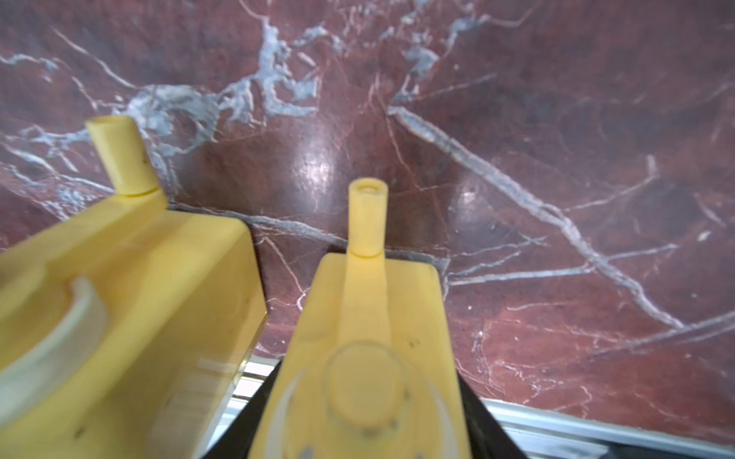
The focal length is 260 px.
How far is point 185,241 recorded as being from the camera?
86mm

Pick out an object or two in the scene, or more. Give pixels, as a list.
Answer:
- yellow sharpener [370,318]

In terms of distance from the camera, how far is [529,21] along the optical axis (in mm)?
64

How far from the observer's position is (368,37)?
0.070m

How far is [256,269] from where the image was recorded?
4.44 inches

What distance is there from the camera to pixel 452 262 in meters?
0.104

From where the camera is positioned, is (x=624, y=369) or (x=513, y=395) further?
(x=513, y=395)

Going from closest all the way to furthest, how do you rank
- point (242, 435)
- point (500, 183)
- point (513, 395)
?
point (242, 435) < point (500, 183) < point (513, 395)

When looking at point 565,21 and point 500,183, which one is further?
point 500,183

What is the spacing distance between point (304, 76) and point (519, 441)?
0.230 metres

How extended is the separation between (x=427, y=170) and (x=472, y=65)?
2.9cm

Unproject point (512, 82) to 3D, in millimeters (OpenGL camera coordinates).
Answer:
(41, 37, -71)

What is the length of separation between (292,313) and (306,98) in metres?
0.096

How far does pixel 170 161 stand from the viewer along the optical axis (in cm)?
9.6

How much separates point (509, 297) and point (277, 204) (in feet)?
0.336

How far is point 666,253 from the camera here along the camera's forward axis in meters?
0.091

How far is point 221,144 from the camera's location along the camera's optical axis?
0.090 metres

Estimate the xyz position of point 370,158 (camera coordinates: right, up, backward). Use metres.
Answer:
(0.003, 0.021, -0.086)
